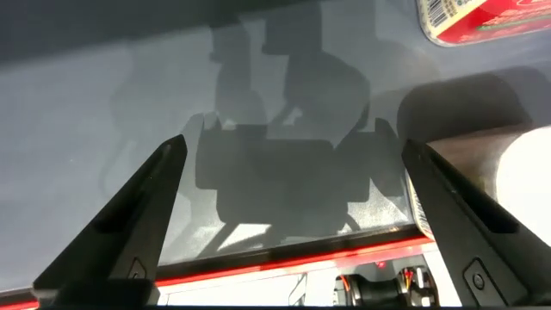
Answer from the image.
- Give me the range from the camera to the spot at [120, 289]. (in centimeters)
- 6 centimetres
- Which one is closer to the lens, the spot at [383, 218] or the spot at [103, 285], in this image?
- the spot at [103, 285]
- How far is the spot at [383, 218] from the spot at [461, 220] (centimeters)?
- 8 centimetres
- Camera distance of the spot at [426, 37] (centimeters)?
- 16 centimetres
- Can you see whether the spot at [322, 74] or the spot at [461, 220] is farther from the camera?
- the spot at [322, 74]
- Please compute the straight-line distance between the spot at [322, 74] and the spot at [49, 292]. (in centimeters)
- 15 centimetres
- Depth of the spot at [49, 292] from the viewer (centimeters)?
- 6 centimetres
